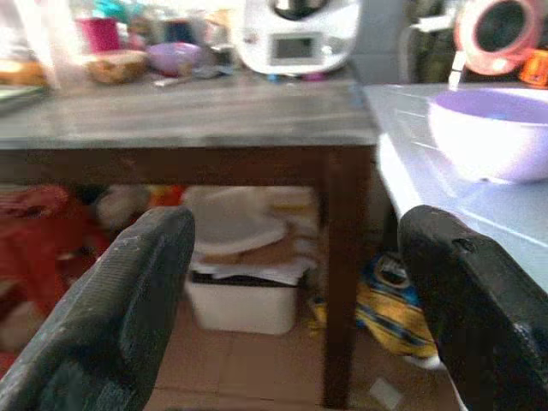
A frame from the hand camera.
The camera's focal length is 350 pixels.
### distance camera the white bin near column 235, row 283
92.1 cm

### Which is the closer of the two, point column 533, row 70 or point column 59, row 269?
point column 533, row 70

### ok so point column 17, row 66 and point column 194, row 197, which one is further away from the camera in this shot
point column 194, row 197

